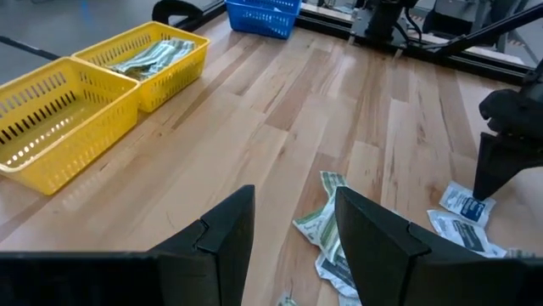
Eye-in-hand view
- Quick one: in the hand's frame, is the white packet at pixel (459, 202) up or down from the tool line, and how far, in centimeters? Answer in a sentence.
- The TCP, moving up or down in the gripper frame to center on the white packet at pixel (459, 202), needs to go 10.9 centimeters down.
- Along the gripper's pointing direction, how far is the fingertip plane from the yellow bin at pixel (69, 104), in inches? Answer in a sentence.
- Depth-wise, along the approach, the yellow bin at pixel (69, 104) lies in front of the fingers by 10.0 inches.
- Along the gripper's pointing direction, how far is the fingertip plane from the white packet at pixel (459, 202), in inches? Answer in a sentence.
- Depth-wise, along the approach, the white packet at pixel (459, 202) lies in front of the fingers by 7.6 inches.
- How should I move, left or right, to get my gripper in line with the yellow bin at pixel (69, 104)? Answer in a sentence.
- With the gripper as reference, the yellow bin at pixel (69, 104) sits to the left.
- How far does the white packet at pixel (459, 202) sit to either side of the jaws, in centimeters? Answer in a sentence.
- In the left-right direction, the white packet at pixel (459, 202) is displaced from the claw by 21.2 centimeters to the right.
